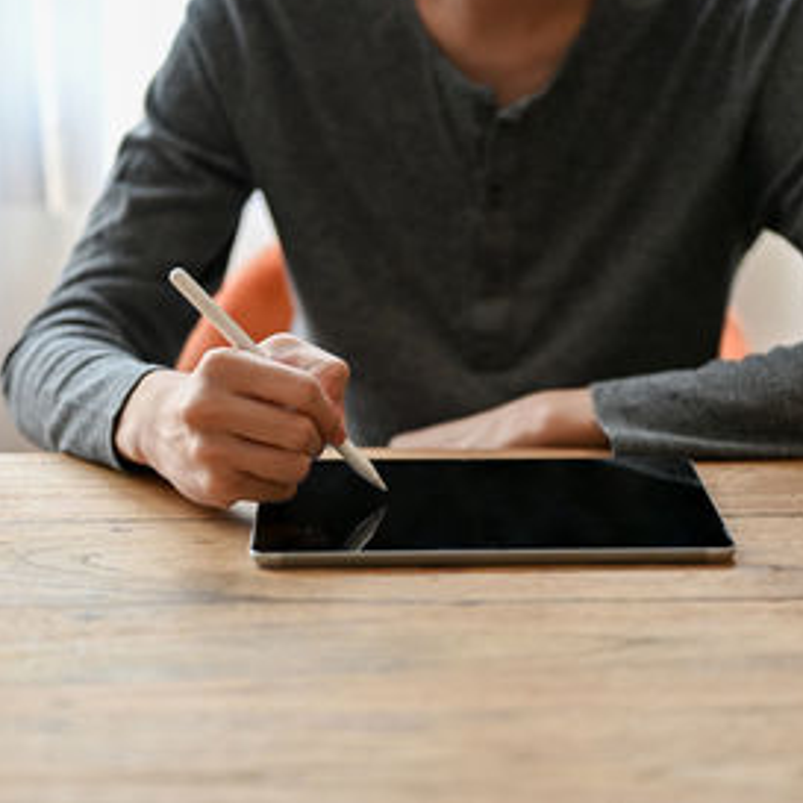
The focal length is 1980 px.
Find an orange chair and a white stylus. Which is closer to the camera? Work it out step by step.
Orange chair: pixel (272, 310), depth ≈ 165.6 cm
White stylus: pixel (251, 348), depth ≈ 102.8 cm
Depths: 102.8 < 165.6
Closer: white stylus
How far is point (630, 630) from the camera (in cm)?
84.5
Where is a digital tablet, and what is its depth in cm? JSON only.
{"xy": [498, 513], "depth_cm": 97.4}
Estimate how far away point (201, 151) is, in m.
1.395
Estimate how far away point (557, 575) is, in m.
0.906
